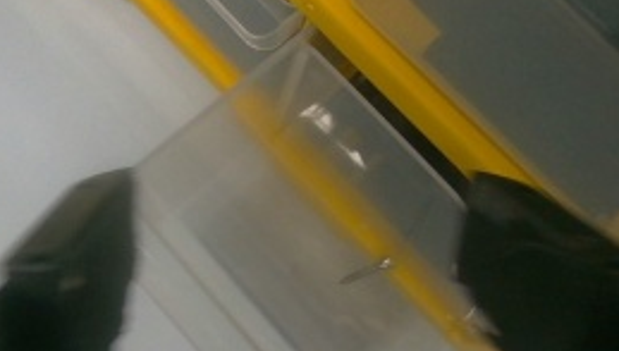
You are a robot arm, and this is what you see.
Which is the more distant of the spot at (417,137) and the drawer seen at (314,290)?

the drawer seen at (314,290)

